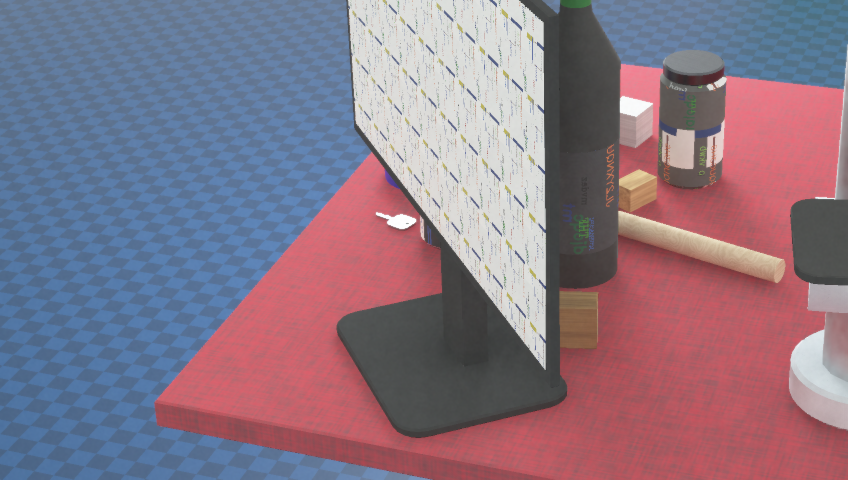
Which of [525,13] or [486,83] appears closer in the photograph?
[525,13]

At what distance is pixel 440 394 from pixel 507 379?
0.218ft

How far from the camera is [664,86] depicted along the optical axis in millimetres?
1997

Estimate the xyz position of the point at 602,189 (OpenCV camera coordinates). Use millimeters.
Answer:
(177, -50, 1816)

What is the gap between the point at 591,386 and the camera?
1709 mm

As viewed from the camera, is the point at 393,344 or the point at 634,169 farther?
the point at 634,169

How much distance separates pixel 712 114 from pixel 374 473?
867mm

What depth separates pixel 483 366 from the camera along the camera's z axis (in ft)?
5.67

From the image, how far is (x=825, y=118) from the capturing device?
7.169 ft

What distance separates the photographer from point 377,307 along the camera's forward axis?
1.83 metres

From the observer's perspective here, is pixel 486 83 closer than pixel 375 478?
Yes

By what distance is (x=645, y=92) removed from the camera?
2268 millimetres

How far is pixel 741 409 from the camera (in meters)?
1.67

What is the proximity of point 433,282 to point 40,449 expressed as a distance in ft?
3.37

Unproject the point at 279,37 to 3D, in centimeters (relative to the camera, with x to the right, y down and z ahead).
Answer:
(-31.8, -44.5, 401.5)

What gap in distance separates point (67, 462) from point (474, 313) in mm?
1144

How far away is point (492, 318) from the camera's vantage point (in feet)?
5.91

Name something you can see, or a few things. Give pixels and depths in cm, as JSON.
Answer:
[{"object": "block", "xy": [635, 121], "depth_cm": 212.0}]
